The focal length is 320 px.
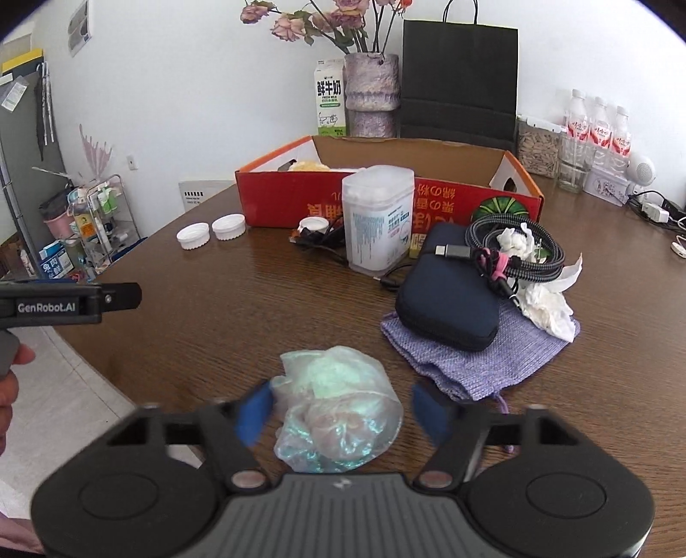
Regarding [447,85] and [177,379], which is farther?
[447,85]

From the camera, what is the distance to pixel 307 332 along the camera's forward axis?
0.234 metres

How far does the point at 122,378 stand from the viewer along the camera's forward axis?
0.202m

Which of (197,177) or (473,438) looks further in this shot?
(197,177)

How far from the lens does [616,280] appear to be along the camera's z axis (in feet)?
0.878

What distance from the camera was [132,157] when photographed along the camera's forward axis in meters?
1.225

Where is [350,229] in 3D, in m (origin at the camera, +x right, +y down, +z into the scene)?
(0.005, -0.067, 0.261)

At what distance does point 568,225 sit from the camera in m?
0.372

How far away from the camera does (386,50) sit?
0.591 meters

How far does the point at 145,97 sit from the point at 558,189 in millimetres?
1543

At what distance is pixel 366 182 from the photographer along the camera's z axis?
0.241 m

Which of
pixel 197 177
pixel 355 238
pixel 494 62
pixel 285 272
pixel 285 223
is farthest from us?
pixel 197 177

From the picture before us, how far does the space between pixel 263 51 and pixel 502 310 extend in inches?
39.29

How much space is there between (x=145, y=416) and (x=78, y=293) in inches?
4.24

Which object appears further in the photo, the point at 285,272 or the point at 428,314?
the point at 285,272

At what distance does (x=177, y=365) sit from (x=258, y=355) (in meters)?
0.065

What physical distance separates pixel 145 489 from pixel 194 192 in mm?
1409

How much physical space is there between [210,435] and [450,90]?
2.408 feet

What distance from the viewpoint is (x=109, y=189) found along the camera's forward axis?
1215 millimetres

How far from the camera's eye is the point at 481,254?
0.718ft

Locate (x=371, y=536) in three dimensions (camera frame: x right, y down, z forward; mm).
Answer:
(4, 36, 41)

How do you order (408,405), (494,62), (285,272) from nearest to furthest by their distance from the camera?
1. (408,405)
2. (285,272)
3. (494,62)

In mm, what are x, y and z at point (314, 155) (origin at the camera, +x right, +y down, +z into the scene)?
(-51, -266, 502)
